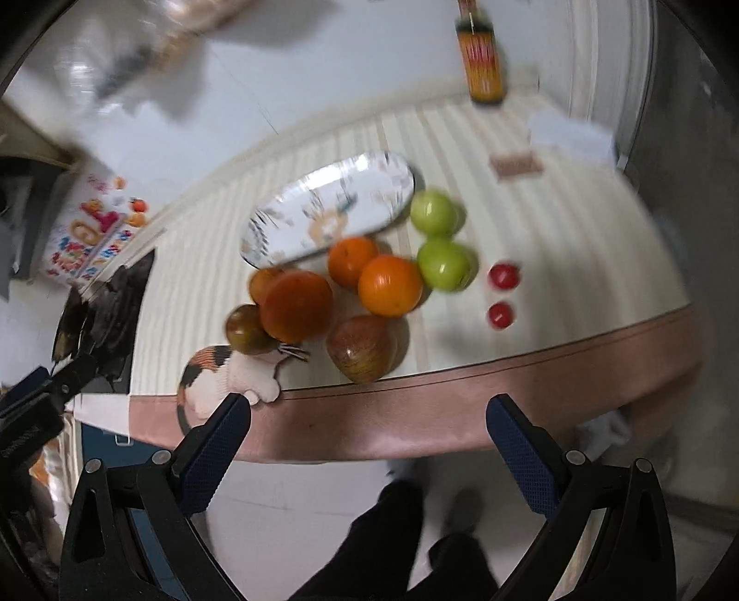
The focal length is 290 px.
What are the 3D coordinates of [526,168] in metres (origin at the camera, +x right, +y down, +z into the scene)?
(0.226, -0.208, 0.323)

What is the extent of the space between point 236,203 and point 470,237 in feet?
1.508

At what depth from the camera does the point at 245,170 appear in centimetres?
52.8

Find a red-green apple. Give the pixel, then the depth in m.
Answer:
(363, 348), 0.253 m

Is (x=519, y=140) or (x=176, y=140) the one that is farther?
(x=176, y=140)

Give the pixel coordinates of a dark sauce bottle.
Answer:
(481, 65)

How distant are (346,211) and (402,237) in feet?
0.313

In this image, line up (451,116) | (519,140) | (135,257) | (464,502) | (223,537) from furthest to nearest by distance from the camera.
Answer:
(223,537)
(464,502)
(135,257)
(451,116)
(519,140)

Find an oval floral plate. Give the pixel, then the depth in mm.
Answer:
(330, 208), 395 mm

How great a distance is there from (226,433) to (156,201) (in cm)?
75.9

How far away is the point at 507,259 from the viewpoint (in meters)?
0.289

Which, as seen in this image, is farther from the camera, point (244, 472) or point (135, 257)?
point (244, 472)

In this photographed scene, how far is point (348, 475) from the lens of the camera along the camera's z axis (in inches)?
38.84

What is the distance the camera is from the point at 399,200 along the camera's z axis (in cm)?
35.0

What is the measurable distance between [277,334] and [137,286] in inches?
22.96

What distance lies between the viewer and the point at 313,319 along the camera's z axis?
0.299m

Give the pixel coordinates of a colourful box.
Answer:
(88, 231)

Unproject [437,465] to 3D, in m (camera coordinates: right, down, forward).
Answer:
(0.248, 0.539, 0.897)

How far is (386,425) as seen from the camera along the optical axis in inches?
10.59

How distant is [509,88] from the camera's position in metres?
0.372

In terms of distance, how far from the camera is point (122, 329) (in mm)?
523
